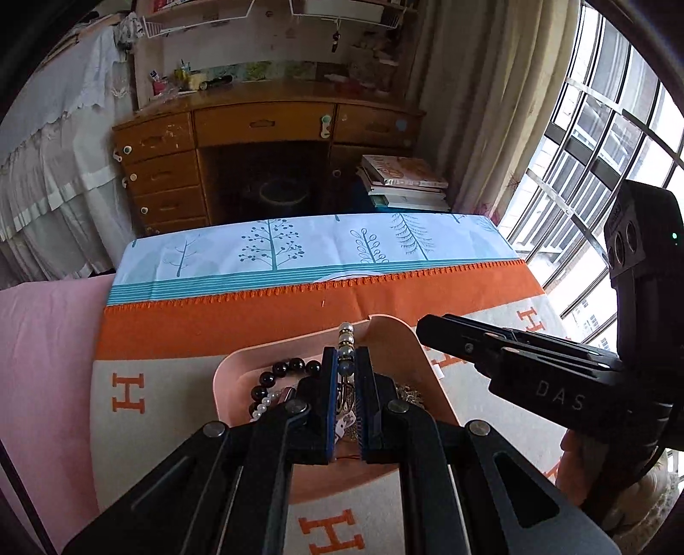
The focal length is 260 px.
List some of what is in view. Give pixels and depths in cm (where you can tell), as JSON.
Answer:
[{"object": "pearl strand", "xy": [263, 406]}, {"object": "pink tray", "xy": [398, 337], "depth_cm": 23.8}, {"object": "pink sheet", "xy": [47, 342]}, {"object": "tree-print cloth", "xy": [299, 248], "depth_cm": 33.9}, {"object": "black bead bracelet", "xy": [291, 367]}, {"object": "wooden desk", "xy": [265, 124], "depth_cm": 74.2}]

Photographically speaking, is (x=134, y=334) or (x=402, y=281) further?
(x=402, y=281)

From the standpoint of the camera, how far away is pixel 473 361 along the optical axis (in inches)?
4.52

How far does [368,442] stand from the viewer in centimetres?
6.8

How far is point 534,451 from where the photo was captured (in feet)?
0.65

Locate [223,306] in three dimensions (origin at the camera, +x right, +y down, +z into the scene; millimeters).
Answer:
(-128, 19, 270)

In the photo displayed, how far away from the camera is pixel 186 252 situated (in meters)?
0.31

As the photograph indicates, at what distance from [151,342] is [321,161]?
98.3 centimetres

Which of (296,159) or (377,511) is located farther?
(296,159)

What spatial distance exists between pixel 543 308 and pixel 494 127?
0.50 metres

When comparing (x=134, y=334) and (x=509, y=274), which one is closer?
(x=134, y=334)

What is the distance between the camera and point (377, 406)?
8.0 cm

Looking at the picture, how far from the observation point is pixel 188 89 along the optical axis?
2.503 feet

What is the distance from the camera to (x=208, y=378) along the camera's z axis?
0.22 metres

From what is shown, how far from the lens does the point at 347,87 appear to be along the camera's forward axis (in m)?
0.82

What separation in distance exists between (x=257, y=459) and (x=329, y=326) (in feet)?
0.72

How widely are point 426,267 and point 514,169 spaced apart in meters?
0.47

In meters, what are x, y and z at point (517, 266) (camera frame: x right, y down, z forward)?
(0.308, -0.040, 0.384)
